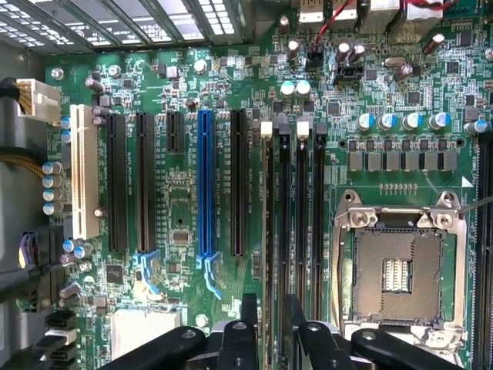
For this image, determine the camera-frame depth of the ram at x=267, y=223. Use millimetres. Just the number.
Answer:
187
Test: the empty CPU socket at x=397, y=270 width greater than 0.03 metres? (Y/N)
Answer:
Y
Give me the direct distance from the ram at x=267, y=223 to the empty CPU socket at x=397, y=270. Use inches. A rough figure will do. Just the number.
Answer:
3
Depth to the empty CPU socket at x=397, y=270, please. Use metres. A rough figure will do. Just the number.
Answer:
0.18
